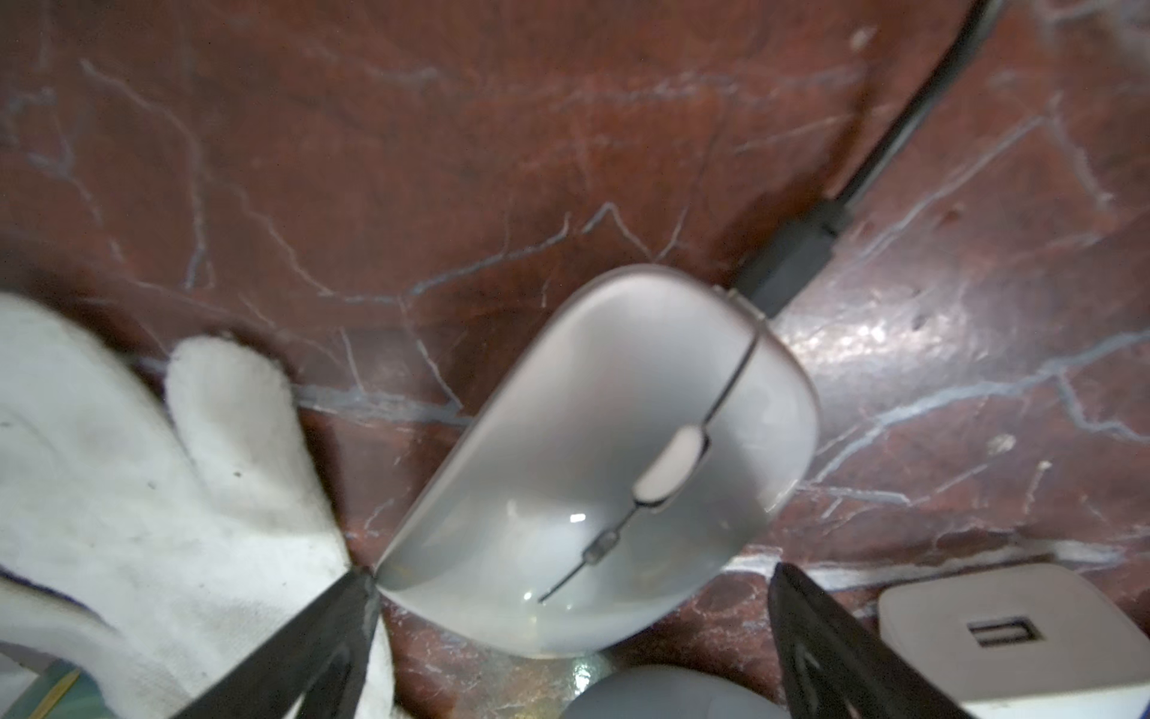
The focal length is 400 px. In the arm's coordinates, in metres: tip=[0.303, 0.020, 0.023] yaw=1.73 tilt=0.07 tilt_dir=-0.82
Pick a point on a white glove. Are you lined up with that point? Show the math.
White glove: at (189, 537)
Spot straight below the gripper: (572, 586)
Offset right in the picture ~ -0.104 m
Offset up in the picture ~ -0.002 m
Picture right, in the arm's axes = (cos(yaw), sin(yaw)) = (cos(1.73), sin(1.73)) = (-0.159, 0.987)
Picture up, in the arm's axes = (-sin(yaw), cos(yaw)) = (-0.987, -0.159)
Move = offset right * picture right + offset up * picture up = -0.104 * (-0.159, 0.987) + (-0.002) * (-0.987, -0.159) = (0.019, -0.102) m
New position = tip + move = (0.303, 0.020) + (0.019, -0.102) = (0.322, -0.082) m
Distance to move = sqrt(0.019**2 + (-0.102)**2) = 0.104 m
Lined up (within 0.02 m)? 0.104 >= 0.02, so no
